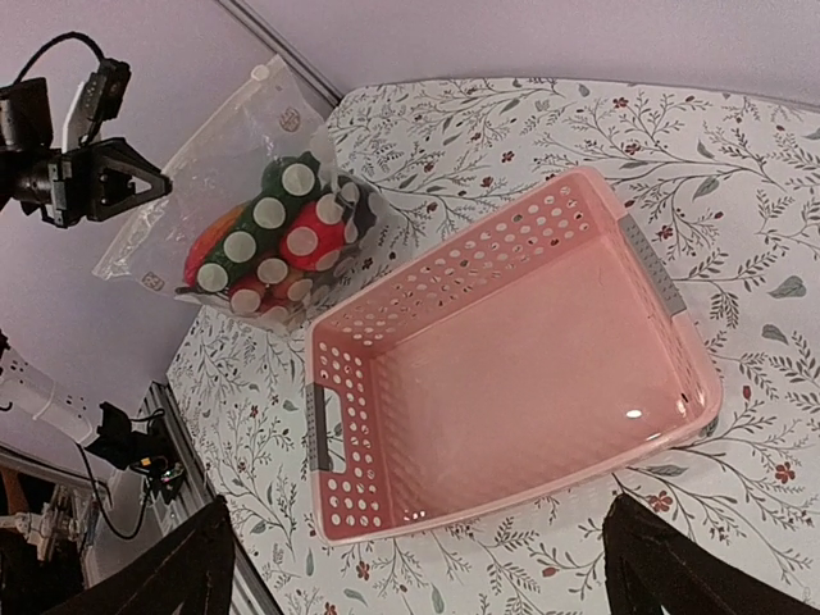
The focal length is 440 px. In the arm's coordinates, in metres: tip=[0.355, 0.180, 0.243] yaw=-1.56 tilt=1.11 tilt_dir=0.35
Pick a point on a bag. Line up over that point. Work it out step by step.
Bag: pixel (260, 227)
Going straight down, the gripper lands at: (607, 526)
Offset right in the image: about -0.224 m
Offset up in the image: about 0.271 m
Image right, in the arm's axes = (cos(yaw), sin(yaw)) = (cos(-1.56), sin(-1.56)) = (0.011, -1.000)
Image up, in the arm's axes = (-sin(yaw), cos(yaw)) = (1.000, 0.011)
Move = offset right * image right + offset up * image up = -0.224 * (0.011, -1.000) + 0.271 * (1.000, 0.011) = (0.269, 0.227) m
New position = tip + move = (0.355, 0.180) + (0.269, 0.227) = (0.624, 0.407) m
Length of the move = sqrt(0.269^2 + 0.227^2) = 0.352 m
Lined up to begin with (within 0.02 m)? 0.352 >= 0.02, so no
